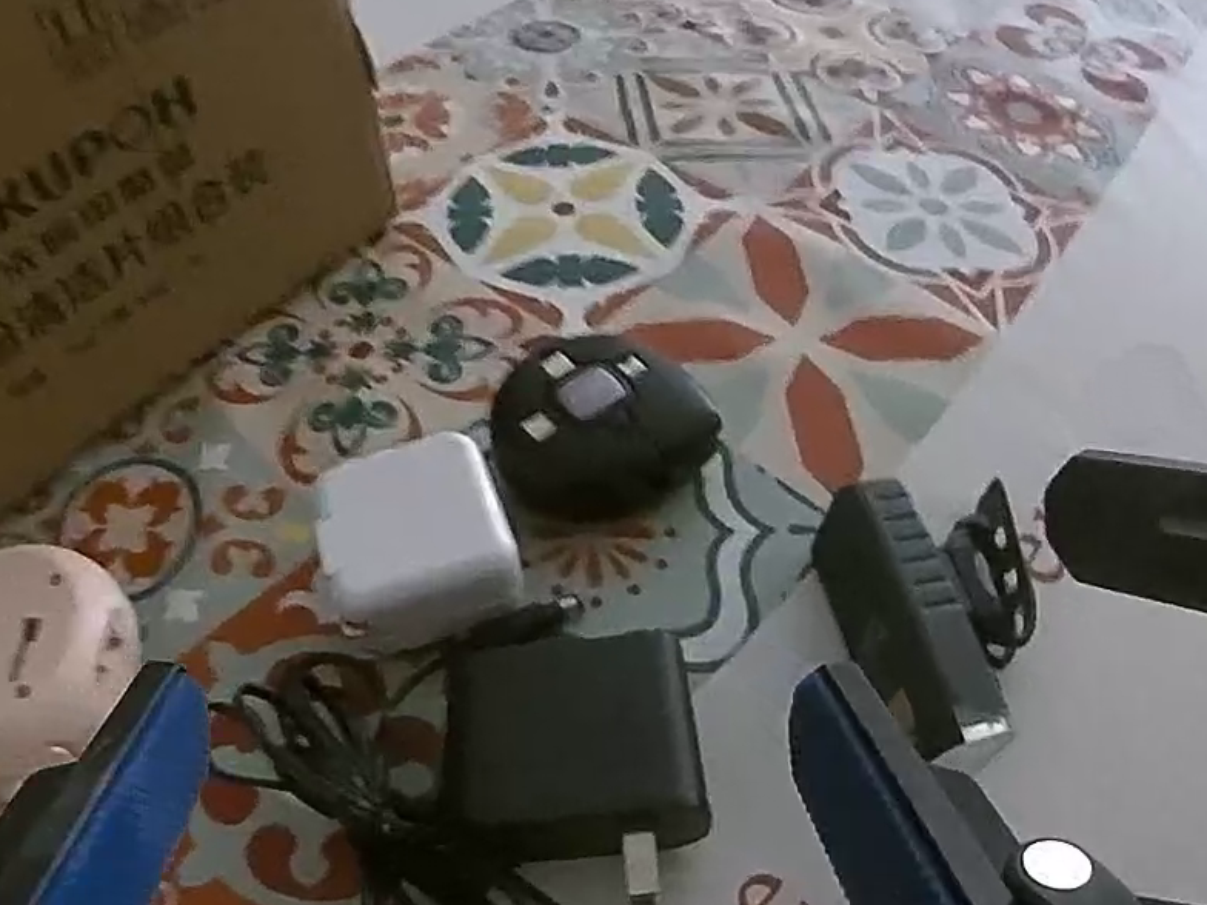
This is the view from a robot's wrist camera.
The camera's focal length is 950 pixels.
Q1. Ranking the objects by how close they appear to the image's bottom edge, closest first, does the black power adapter rank above the white charger cube located at column 424, row 539?
A1. yes

Q2. If a waterline drawn on the image rose steadily from its bottom edge, which of the white charger cube located at column 424, row 539 or the black power adapter would it reach last?
A2. the white charger cube

Q3. If you traced a finger across the picture starting from its left side, would it hit the pink round socket after the white charger cube located at column 424, row 539?
A3. no

Q4. Would pushing the black power adapter to the left, as seen from the camera, move it toward the pink round socket?
A4. yes

